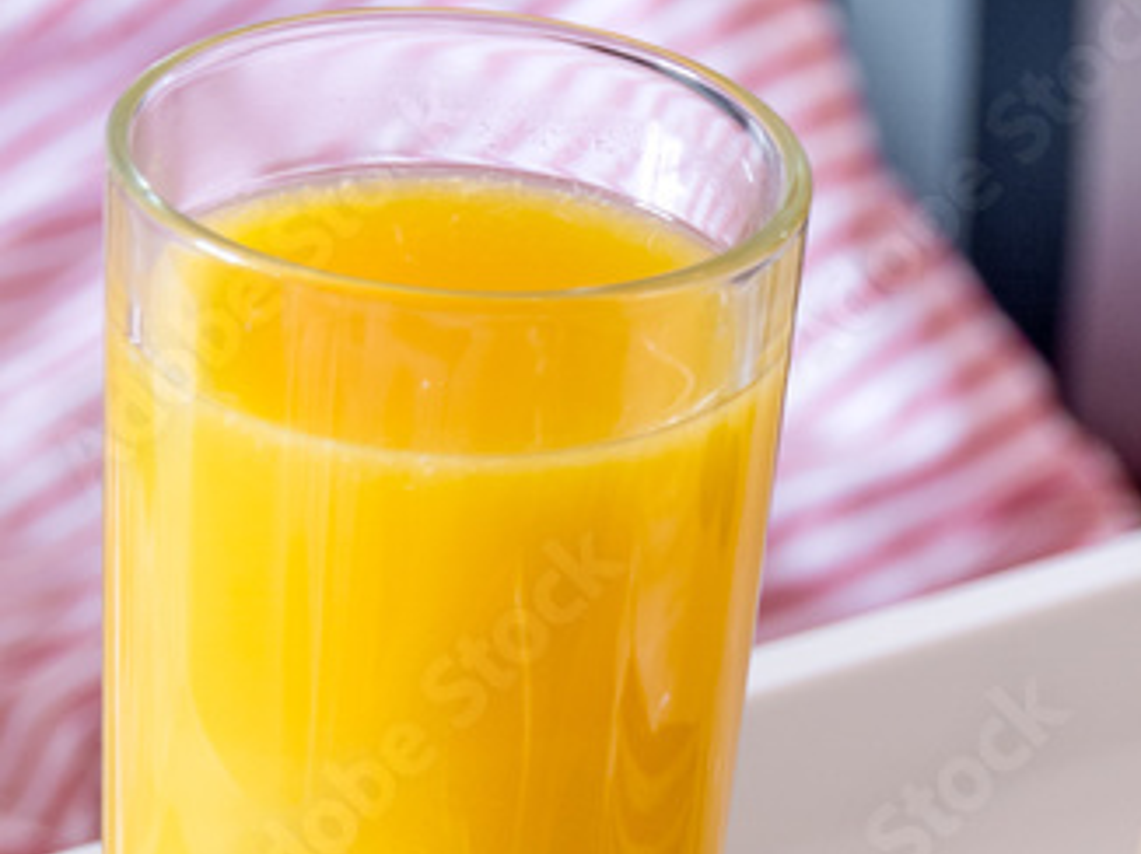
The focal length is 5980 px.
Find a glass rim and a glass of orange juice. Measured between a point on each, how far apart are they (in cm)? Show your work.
Glass rim: pixel (477, 22), depth ≈ 61.5 cm
Glass of orange juice: pixel (421, 715), depth ≈ 57.2 cm
Gap in the image plane ≈ 7.2 cm
Depth gap = 61.5 - 57.2 = 4.3 cm
Straight-line distance = sqrt(gap in the image plane^2 + depth gap^2) = sqrt(7.2^2 + 4.3^2) = 8.4 cm
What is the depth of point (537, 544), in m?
0.566
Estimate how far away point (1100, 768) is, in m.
0.744
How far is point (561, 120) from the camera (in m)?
0.607
